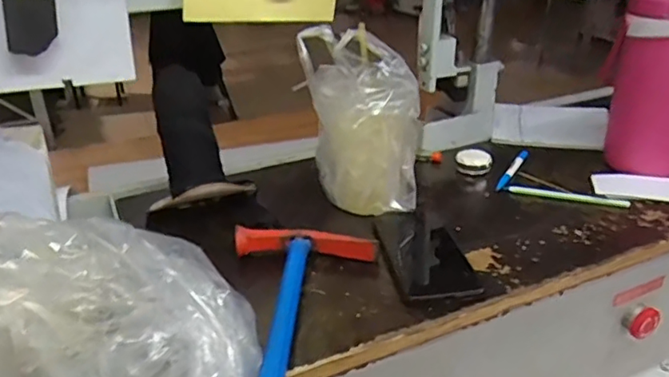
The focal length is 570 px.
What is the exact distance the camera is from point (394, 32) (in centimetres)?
87.7

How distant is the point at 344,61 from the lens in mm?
633

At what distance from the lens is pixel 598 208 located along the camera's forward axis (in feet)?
2.22

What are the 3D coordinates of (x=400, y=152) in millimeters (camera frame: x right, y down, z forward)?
(75, -41, 655)

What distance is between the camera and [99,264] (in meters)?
0.44

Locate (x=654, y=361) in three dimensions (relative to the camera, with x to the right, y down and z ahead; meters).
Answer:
(0.404, 0.219, 0.723)

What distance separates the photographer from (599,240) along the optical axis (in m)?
0.62

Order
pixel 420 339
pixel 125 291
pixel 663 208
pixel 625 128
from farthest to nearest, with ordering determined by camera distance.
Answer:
pixel 625 128, pixel 663 208, pixel 420 339, pixel 125 291

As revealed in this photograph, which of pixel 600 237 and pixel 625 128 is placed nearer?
pixel 600 237

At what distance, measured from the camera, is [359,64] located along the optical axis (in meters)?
0.64

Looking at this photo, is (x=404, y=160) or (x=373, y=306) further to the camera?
(x=404, y=160)

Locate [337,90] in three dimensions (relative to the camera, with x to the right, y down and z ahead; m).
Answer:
(0.004, -0.107, 0.630)

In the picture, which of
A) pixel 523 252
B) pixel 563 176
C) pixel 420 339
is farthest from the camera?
pixel 563 176

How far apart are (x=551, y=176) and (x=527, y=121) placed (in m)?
0.27

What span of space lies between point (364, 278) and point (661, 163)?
0.83m

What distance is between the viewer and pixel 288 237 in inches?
23.89

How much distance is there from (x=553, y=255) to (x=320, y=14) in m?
0.43

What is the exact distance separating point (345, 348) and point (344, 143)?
10.19 inches

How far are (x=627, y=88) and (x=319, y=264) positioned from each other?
60.8 cm

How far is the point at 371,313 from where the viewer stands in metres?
0.52

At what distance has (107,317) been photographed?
0.44m

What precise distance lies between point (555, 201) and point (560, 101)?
0.40 meters

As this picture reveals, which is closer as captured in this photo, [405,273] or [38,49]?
[38,49]
